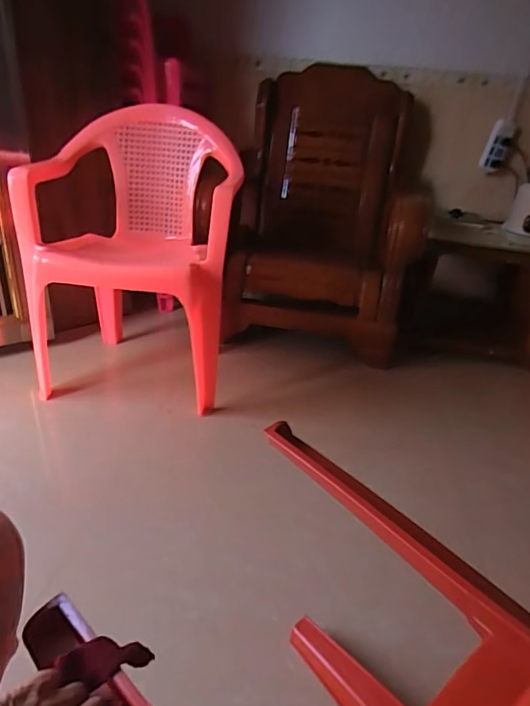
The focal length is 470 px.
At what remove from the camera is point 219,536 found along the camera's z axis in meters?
0.97

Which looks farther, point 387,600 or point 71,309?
point 71,309

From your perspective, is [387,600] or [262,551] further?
[262,551]

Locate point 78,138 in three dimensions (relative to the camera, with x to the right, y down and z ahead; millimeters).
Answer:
(-504, -581, 1284)

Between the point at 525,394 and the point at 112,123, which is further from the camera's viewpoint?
the point at 525,394

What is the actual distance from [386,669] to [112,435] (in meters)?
0.85

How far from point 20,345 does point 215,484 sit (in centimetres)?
79.8

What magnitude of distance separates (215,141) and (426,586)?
1.18 metres

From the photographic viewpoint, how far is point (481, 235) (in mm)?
1600

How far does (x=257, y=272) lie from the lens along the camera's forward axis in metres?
1.54

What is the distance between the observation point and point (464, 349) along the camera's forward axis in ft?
5.29

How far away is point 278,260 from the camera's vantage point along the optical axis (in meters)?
1.54

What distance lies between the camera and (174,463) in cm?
118.0

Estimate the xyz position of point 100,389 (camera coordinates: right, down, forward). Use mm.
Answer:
(-480, 107, 1383)

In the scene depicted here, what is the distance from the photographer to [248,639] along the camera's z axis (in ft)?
2.56

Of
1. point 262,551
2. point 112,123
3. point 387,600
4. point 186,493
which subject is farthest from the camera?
point 112,123

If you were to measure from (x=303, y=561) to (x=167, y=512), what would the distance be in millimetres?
317

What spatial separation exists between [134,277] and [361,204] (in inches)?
39.31

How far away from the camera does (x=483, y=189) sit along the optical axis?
5.977 ft

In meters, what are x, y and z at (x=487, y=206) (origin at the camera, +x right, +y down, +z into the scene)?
(0.870, -0.572, 1.855)

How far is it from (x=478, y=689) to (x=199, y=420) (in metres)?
0.99

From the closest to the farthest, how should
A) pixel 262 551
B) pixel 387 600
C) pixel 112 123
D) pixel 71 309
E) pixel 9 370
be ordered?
pixel 387 600
pixel 262 551
pixel 112 123
pixel 9 370
pixel 71 309

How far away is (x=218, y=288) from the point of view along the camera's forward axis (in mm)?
1126
